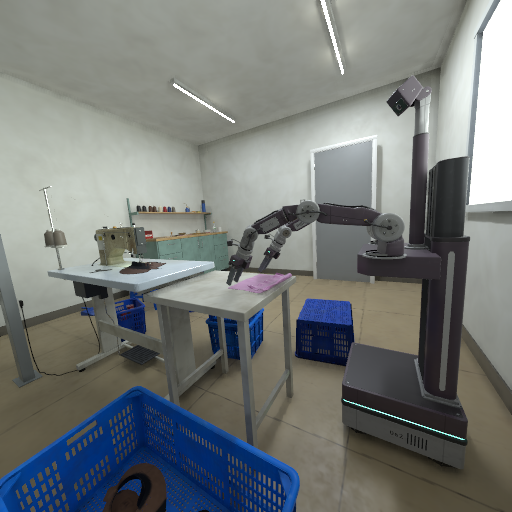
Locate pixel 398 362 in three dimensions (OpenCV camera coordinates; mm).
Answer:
(733, 548, 1111)

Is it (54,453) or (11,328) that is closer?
(54,453)

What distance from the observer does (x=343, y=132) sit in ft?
10.55

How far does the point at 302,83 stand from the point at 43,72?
287.1cm

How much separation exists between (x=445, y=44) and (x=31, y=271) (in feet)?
16.77

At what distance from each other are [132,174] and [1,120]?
1.37 m

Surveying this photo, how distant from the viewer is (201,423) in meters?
0.79

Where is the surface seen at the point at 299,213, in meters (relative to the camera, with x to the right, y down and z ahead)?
(0.167, -0.163, 0.830)

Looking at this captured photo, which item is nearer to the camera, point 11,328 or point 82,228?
point 11,328

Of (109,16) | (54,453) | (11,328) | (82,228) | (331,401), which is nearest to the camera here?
(54,453)

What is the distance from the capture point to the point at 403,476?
0.83m

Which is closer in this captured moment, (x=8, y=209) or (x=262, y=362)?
(x=262, y=362)

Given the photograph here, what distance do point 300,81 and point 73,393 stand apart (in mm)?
3744

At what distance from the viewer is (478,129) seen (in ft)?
4.92

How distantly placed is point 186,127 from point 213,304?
3.89 m

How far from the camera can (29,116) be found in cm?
241.2

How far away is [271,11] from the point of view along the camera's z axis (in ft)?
5.81

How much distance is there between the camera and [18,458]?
0.99 metres

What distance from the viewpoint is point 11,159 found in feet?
7.55

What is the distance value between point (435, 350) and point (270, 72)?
3.04 m

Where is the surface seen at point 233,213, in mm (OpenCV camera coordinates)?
(-462, -873, 4436)

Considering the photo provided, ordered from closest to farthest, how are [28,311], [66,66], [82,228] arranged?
[66,66] < [28,311] < [82,228]

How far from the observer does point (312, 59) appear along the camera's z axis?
7.662ft
